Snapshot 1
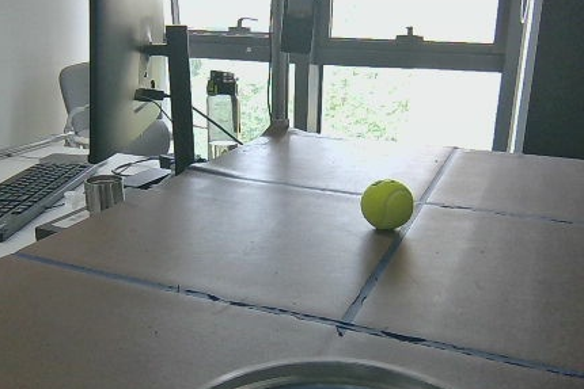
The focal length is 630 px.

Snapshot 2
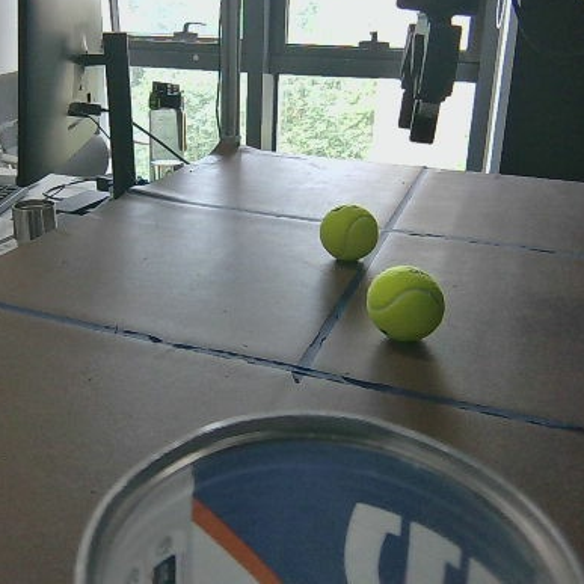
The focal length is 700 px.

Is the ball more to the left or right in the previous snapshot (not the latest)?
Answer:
right
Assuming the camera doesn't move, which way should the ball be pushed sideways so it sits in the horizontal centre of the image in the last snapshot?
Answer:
left
